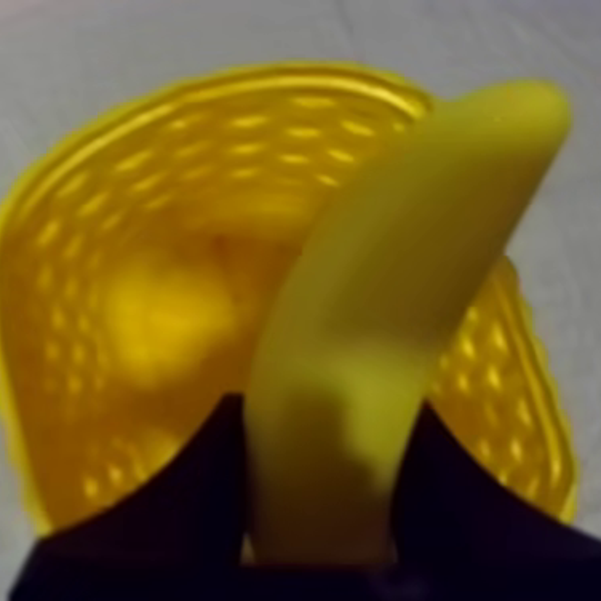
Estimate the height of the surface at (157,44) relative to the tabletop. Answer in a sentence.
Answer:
It's 0.0 in up.
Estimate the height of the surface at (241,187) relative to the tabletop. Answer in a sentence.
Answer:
Its height is 0.7 in.
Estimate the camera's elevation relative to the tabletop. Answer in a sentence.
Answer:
The camera is at 11.9 in.
